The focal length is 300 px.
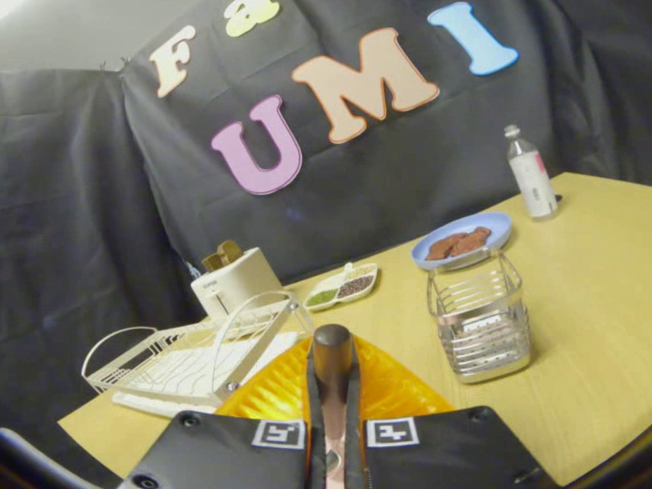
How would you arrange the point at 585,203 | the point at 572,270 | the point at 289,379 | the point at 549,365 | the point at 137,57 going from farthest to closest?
the point at 137,57, the point at 585,203, the point at 572,270, the point at 549,365, the point at 289,379

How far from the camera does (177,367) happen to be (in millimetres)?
482

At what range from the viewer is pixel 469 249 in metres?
0.48

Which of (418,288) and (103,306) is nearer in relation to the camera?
(418,288)

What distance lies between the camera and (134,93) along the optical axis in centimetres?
101.1

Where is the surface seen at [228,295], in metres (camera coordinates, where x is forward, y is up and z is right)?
(0.556, -0.116, -0.191)

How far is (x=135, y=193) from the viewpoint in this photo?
40.17 inches

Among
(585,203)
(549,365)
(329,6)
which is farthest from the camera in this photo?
(329,6)

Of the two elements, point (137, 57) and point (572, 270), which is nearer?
point (572, 270)

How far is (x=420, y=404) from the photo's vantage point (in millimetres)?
84

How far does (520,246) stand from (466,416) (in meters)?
0.46

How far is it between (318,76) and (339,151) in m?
0.28

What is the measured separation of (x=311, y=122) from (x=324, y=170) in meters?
0.18

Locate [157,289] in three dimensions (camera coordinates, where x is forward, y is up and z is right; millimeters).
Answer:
(991, -203, -633)

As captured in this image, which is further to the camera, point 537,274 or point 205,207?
point 205,207

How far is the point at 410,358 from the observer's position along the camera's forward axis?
312 mm

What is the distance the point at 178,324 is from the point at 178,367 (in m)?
0.59

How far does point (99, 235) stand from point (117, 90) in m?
0.88

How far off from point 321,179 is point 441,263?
1.780 ft

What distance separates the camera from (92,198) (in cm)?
88.6

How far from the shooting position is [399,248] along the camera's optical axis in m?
0.74

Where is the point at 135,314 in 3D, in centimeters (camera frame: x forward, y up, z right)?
(89.6, -30.4, -69.0)

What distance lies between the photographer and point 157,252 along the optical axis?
1.03 m
